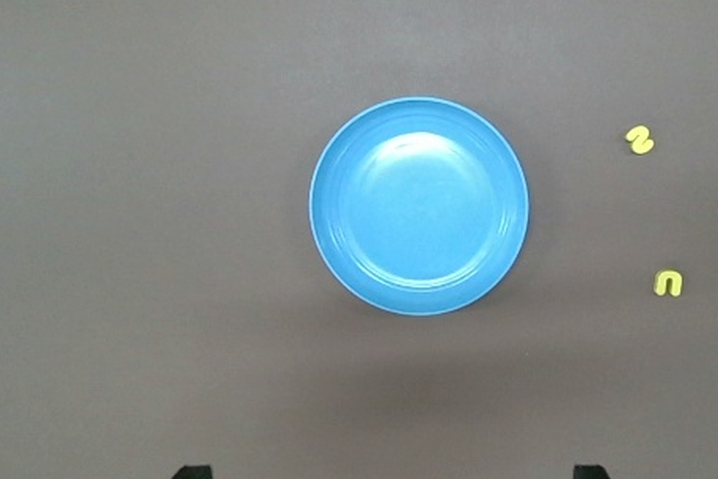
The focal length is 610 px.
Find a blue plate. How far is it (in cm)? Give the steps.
Pixel: (420, 209)
Edges: (310, 206), (527, 206)
Apparent size = 527 - 310 = 217 px
Actual size: about 19.6 cm
Distance = focal length * actual size / apparent size = 610 * 19.6 / 217 = 55.1 cm
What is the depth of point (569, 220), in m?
0.57
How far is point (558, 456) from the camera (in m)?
0.61
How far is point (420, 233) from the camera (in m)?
0.57
